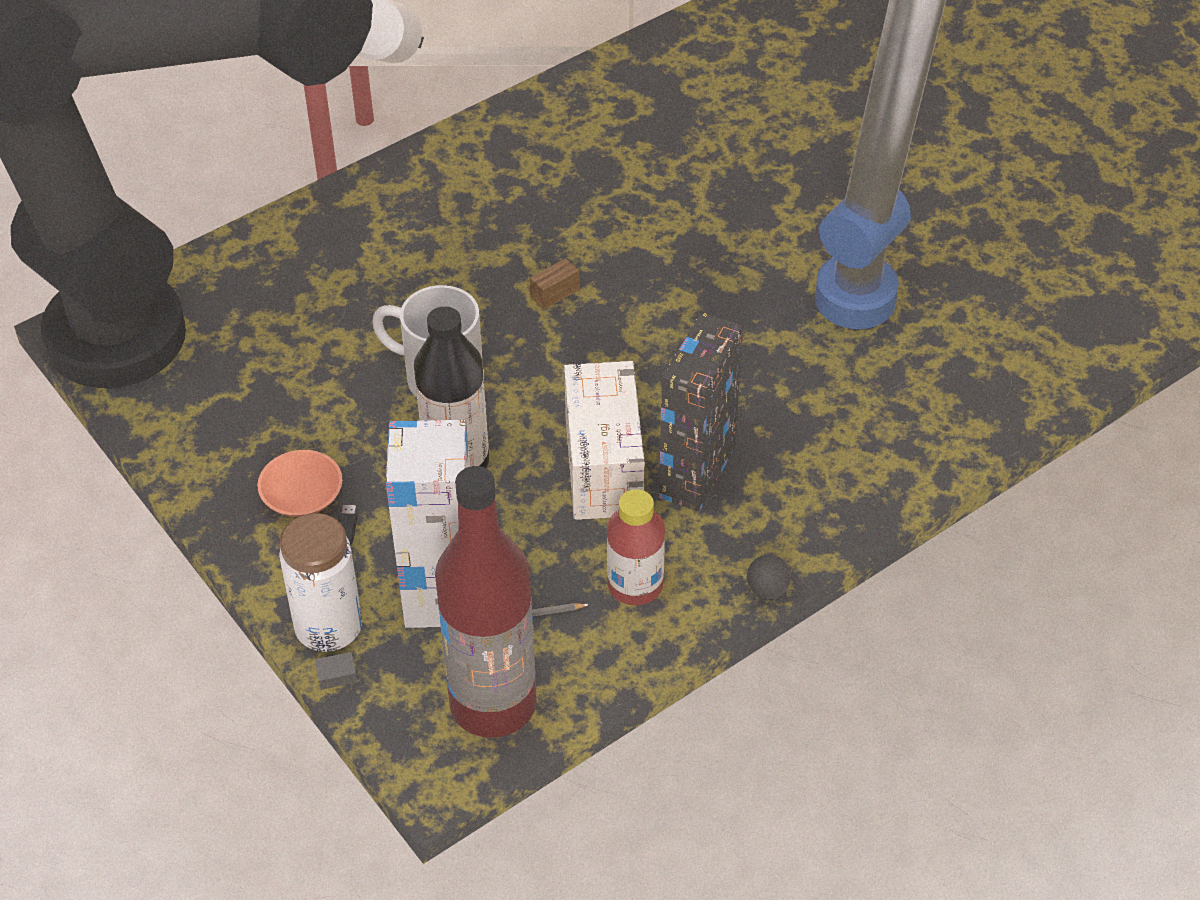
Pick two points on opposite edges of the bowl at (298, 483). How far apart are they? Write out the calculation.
Physical size ~ 7.7 cm
Edges: (258, 483), (341, 483)
Apparent size = 341 - 258 = 83 px
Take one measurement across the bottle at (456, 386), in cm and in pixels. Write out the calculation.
Physical size ~ 6.0 cm
Edges: (416, 390), (483, 385)
Apparent size = sqrt((483 - 416)**2 + (390 - 385)**2) = 67 px
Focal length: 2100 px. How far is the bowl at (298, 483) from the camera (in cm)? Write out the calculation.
Distance = focal length * physical size / apparent size = 2100 * 7.7 / 83 = 194.8 cm
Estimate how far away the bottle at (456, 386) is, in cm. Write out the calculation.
Distance = focal length * physical size / apparent size = 2100 * 6.0 / 67 = 188.1 cm
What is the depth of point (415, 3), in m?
2.688
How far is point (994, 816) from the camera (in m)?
2.440
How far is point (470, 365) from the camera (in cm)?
188.2
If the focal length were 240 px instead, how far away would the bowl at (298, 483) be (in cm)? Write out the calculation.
Distance = focal length * physical size / apparent size = 240 * 7.7 / 83 = 22.3 cm
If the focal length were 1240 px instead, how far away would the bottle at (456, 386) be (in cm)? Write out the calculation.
Distance = focal length * physical size / apparent size = 1240 * 6.0 / 67 = 111.0 cm
